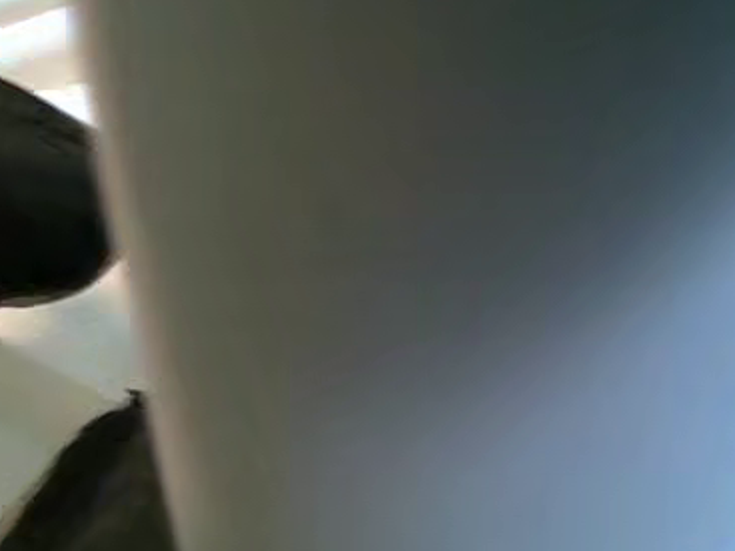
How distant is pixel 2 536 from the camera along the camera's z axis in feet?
0.22

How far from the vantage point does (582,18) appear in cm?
4.2

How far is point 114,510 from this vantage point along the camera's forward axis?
0.07m

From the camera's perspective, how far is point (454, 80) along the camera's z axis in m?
0.04

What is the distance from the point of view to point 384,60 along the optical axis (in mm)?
45

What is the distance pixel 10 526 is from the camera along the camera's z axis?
2.67 inches

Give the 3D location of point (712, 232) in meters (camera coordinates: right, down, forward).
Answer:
(0.020, -0.002, 0.045)

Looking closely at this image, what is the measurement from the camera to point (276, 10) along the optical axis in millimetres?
46

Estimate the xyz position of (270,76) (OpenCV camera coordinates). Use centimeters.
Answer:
(-0.6, -1.2, 4.8)

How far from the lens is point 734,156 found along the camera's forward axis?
1.73 inches

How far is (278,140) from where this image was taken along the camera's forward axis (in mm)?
50

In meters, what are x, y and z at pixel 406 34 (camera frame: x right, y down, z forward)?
(0.002, -0.013, 0.044)
